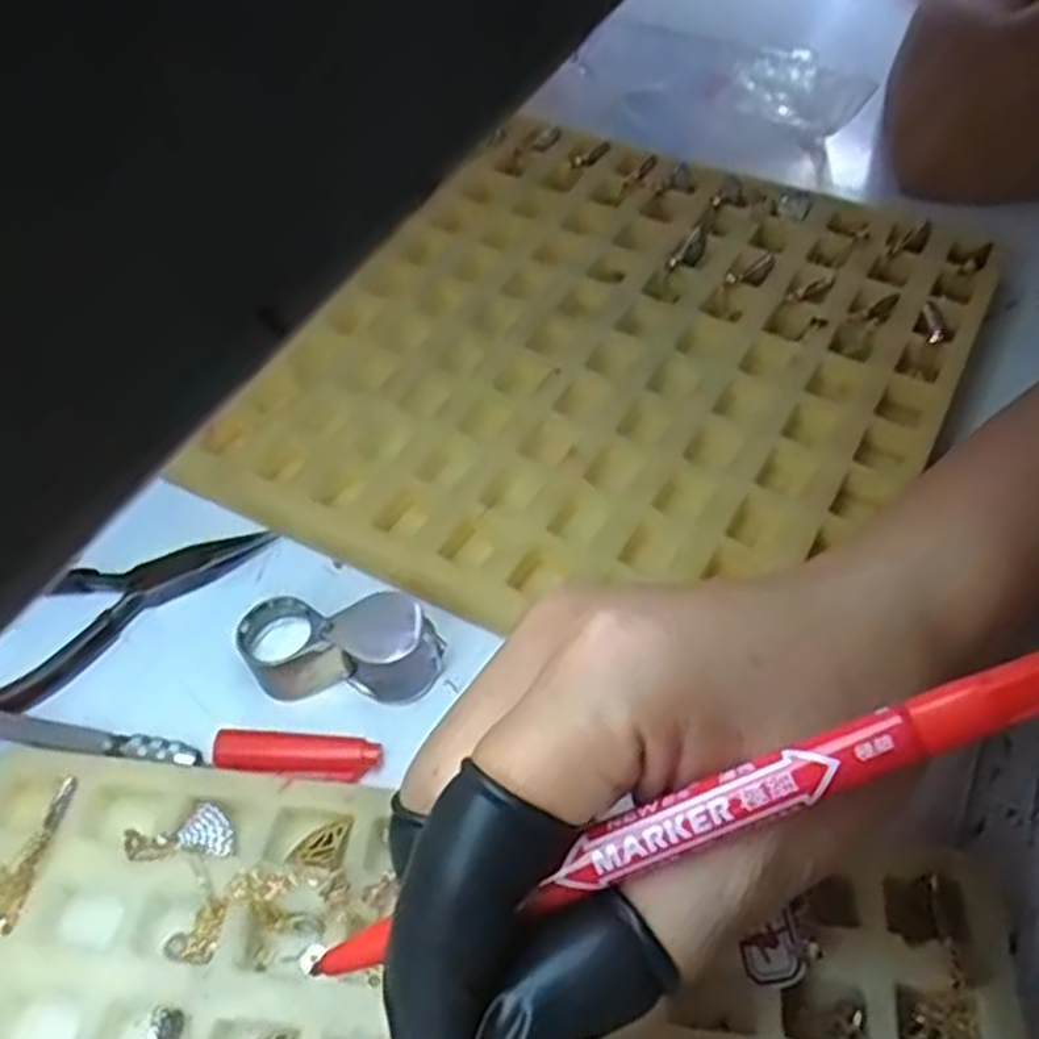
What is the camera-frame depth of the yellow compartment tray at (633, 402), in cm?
36.4
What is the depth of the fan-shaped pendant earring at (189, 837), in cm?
24.1
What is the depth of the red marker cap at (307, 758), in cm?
26.9
